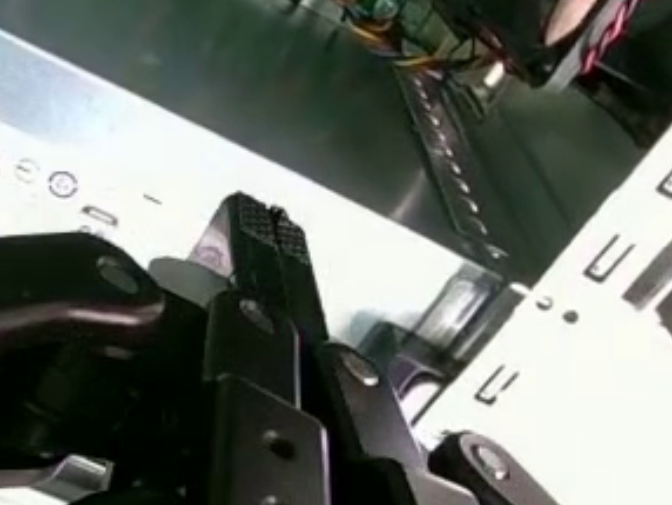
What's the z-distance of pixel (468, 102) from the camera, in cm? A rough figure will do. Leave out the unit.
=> 32
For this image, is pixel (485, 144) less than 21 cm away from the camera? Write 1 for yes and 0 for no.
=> 0
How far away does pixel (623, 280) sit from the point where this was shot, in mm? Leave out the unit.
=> 203
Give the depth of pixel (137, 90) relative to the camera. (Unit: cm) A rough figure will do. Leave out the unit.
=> 19
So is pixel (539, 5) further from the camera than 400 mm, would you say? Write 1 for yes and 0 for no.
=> 0
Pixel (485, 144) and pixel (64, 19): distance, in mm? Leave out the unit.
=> 139
